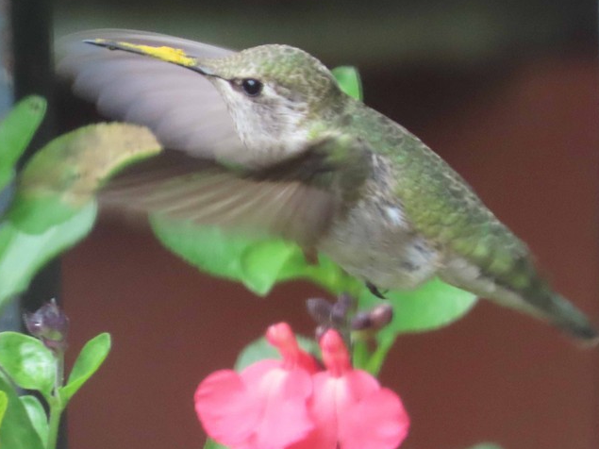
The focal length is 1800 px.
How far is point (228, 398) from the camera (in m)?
0.30
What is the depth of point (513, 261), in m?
0.33
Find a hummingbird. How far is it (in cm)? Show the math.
Position in the image: (300, 165)
Edge pixels: (65, 52), (594, 328)
Span in the image = √((594 − 65)² + (328 − 52)²) = 597 px
Real span ≈ 9.8 cm
Depth = focal length × real span ÷ span in the image = 1800 × 9.8 ÷ 597 = 29.5 cm
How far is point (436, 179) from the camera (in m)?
0.32
